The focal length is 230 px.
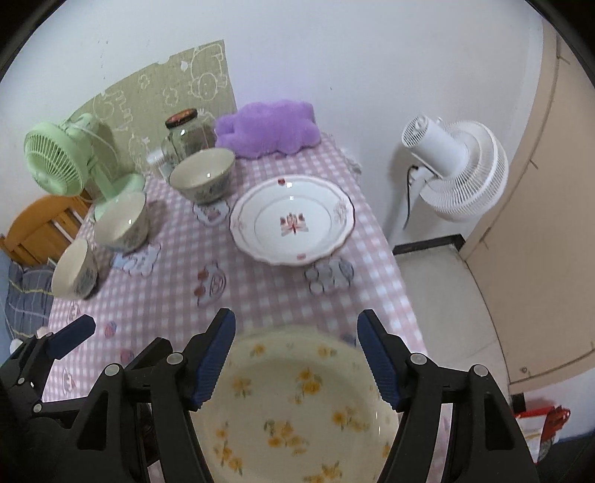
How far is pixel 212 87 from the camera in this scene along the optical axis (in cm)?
38.9

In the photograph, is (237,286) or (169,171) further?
(169,171)

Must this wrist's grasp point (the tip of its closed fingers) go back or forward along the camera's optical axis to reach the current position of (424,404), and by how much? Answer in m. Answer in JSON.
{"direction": "back", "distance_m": 0.081}

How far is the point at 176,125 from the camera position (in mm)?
352

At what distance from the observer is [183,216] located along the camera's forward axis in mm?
382

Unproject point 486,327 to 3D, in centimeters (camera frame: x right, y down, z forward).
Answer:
(99.0, 37.6, 83.8)

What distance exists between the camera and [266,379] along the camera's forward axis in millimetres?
200

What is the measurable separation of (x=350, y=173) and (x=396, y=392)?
1.348 feet

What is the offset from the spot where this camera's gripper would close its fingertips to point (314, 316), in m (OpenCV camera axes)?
(0.021, 0.036, 0.133)

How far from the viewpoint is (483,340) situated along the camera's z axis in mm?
804

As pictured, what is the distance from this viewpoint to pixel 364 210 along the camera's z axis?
0.351 meters

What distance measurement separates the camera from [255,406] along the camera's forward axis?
0.631ft

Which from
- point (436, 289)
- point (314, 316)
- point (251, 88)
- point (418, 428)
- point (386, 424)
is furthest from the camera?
point (436, 289)

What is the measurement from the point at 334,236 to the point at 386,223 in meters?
0.676

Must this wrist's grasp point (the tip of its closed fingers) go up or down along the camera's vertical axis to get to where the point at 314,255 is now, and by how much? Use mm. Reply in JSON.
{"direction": "up", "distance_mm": 35}

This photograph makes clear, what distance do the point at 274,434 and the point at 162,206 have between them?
0.444m

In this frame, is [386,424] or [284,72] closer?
[386,424]

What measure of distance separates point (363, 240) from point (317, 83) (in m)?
0.395

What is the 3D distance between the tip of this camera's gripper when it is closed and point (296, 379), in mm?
111

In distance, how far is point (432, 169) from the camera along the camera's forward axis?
45.4 centimetres

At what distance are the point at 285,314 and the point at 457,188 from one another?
476mm

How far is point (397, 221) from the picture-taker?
65.1 cm

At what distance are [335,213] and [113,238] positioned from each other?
400 millimetres

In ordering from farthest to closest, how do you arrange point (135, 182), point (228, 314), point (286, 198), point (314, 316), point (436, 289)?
point (436, 289) > point (135, 182) > point (286, 198) > point (314, 316) > point (228, 314)

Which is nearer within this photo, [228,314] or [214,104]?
[228,314]

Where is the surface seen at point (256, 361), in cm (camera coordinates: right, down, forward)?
(-3.7, 10.1, 20.0)

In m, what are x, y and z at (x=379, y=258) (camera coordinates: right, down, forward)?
(0.114, 0.004, 0.299)
